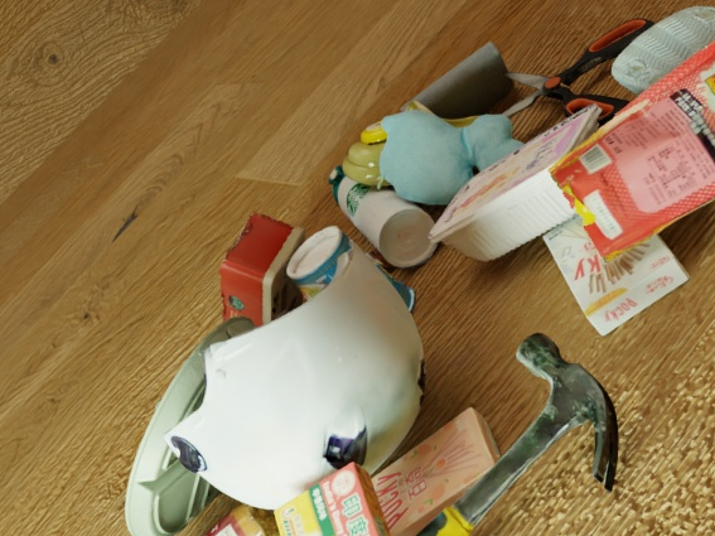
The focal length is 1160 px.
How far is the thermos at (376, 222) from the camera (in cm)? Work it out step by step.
Opposite edges: (328, 179), (437, 245)
True size across the view ≈ 14.4 cm
Size in the image = sqrt((437 - 328)^2 + (245 - 179)^2) = 127 px
Distance from the camera = focal length * true size / size in the image = 1160 * 14.4 / 127 = 131.5 cm
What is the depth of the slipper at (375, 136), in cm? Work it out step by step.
Opposite edges: (369, 187), (469, 116)
True size across the view ≈ 13.7 cm
Size in the image = sqrt((469 - 369)^2 + (187 - 116)^2) = 123 px
Distance from the camera = focal length * true size / size in the image = 1160 * 13.7 / 123 = 129.2 cm
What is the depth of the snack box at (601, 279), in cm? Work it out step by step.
Opposite edges: (574, 217), (638, 314)
True size across the view ≈ 9.9 cm
Size in the image = sqrt((638 - 574)^2 + (314 - 217)^2) = 116 px
Distance from the camera = focal length * true size / size in the image = 1160 * 9.9 / 116 = 99.0 cm
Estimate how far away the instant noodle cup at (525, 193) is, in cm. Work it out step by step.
Opposite edges: (430, 233), (596, 128)
True size across the view ≈ 18.6 cm
Size in the image = sqrt((596 - 430)^2 + (233 - 128)^2) = 196 px
Distance from the camera = focal length * true size / size in the image = 1160 * 18.6 / 196 = 110.1 cm
